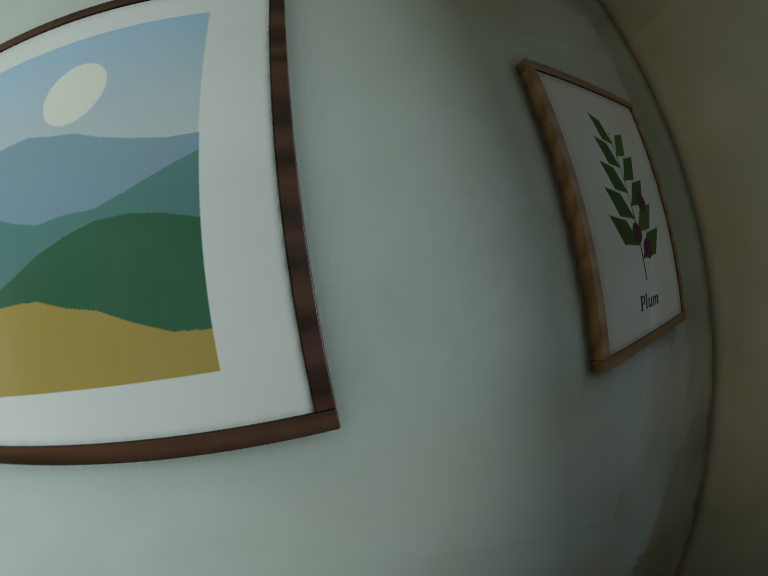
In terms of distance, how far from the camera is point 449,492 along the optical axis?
0.30 meters

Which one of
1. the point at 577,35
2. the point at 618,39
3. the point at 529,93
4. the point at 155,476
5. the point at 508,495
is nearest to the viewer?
the point at 155,476

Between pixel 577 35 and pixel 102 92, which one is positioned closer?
pixel 102 92

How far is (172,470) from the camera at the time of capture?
0.22 m

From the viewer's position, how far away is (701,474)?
0.57 meters

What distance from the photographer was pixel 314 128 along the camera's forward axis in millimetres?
298

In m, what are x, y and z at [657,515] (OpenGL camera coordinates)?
(0.616, -0.512, -0.462)

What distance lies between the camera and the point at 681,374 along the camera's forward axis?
19.78 inches

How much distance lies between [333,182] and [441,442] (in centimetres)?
26.9

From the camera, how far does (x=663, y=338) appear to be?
47.5cm

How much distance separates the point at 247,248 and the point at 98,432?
0.662ft

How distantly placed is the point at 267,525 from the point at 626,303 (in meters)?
0.52

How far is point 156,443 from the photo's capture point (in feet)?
0.66

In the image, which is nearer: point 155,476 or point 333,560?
point 155,476

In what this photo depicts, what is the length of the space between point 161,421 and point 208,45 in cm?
34.8

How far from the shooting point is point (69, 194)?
195 millimetres

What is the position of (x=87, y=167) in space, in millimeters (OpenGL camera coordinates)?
(-258, 105, -202)

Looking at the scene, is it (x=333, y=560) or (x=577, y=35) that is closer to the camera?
(x=333, y=560)

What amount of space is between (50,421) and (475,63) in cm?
62.1

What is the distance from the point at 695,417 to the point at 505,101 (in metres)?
0.83

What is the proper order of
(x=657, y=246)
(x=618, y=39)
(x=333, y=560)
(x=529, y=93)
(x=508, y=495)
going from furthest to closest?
(x=618, y=39), (x=657, y=246), (x=529, y=93), (x=508, y=495), (x=333, y=560)

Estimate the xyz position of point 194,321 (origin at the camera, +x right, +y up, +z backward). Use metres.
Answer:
(-0.143, -0.025, -0.228)

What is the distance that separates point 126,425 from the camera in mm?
198
